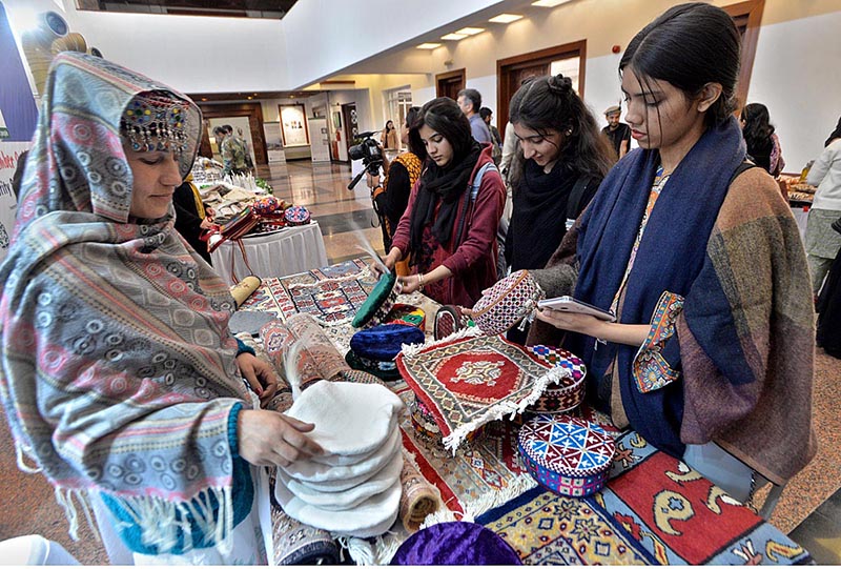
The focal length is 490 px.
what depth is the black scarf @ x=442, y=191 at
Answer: The distance between the camera and the black scarf @ x=442, y=191 comes out to 188.2 cm.
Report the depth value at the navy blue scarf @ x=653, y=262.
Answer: From where the picture was taken, the navy blue scarf @ x=653, y=262 is about 97.7 cm away.
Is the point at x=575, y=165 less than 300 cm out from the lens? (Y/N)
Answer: Y
